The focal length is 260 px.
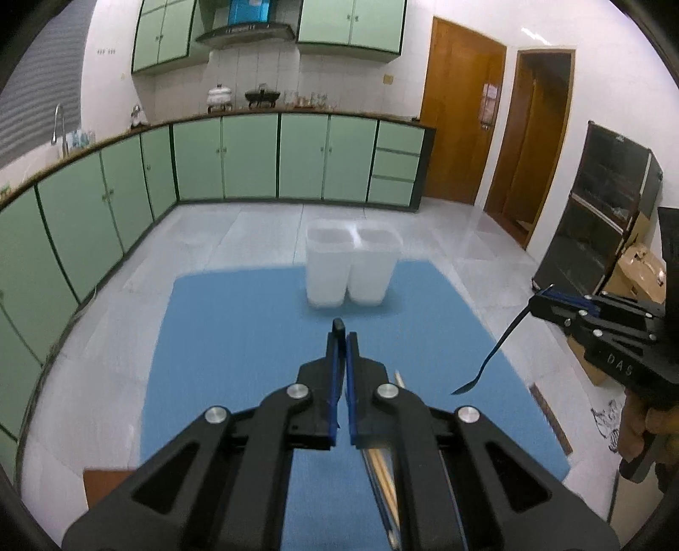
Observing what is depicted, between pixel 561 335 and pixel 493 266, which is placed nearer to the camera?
pixel 561 335

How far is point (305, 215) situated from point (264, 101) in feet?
3.523

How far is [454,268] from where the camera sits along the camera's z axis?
5.125 feet

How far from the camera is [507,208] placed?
2591mm

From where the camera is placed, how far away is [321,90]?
1936mm

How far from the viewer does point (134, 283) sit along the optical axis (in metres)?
1.123

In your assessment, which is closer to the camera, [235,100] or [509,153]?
[235,100]

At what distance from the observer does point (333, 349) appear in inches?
4.25

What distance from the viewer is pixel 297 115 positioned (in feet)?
5.373

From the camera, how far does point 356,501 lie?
8.13 inches

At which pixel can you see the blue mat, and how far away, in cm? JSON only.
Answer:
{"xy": [238, 348], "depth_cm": 35.8}

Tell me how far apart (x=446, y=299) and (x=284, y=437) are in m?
0.497

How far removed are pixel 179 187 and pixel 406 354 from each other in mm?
2318

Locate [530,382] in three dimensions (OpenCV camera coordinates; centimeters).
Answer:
(86.0, 47.8, 88.4)

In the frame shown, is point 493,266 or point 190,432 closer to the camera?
point 190,432

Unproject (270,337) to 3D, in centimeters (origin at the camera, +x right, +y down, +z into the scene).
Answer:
(-10.8, 9.1, 38.3)

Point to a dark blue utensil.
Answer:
(492, 356)

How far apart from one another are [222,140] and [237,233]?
821 mm

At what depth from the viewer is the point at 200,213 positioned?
1.846 meters
